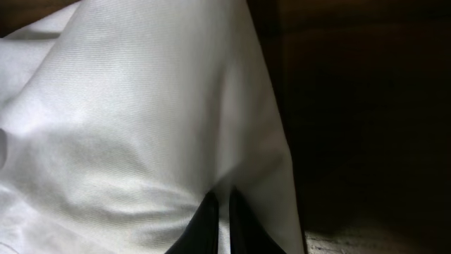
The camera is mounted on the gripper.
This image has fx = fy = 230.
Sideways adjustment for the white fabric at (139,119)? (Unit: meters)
From here, 0.036 m to the left.

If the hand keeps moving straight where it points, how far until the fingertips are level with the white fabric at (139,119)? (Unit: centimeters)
Around 2.0 cm forward.

